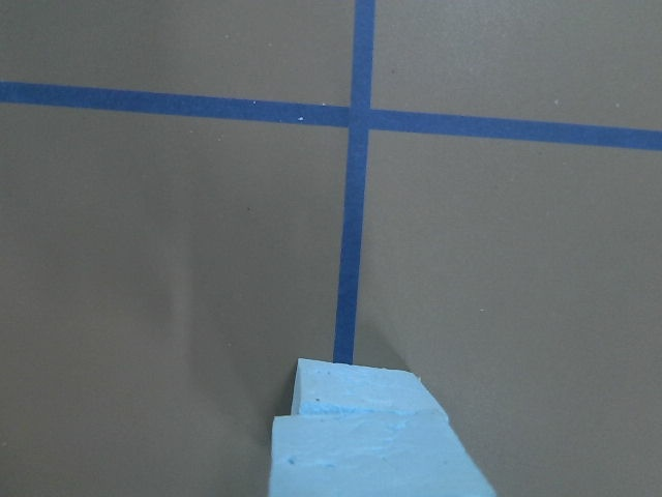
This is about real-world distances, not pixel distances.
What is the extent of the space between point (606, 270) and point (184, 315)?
0.217m

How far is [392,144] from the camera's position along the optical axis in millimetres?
240

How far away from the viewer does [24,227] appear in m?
0.233

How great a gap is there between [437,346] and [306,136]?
12.5cm

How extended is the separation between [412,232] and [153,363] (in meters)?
0.145

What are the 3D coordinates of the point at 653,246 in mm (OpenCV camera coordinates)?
(168, -2, 249)

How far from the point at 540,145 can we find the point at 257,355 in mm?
179

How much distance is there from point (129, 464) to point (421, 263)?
0.586 feet

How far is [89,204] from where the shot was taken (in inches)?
9.21

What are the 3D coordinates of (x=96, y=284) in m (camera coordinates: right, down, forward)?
(-0.115, 0.017, 0.236)

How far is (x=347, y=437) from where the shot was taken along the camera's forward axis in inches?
6.15

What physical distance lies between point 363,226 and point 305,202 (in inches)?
1.24

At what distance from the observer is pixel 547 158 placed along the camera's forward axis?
24.4 cm

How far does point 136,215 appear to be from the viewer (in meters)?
0.235

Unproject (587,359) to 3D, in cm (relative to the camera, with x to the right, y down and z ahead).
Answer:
(13.4, 5.7, 25.1)

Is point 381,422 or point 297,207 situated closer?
point 381,422

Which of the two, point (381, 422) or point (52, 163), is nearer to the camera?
point (381, 422)

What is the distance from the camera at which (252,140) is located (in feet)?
0.776

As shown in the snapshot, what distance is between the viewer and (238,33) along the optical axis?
23.3 centimetres

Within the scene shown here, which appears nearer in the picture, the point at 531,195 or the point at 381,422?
the point at 381,422

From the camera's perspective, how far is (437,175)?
24.2cm
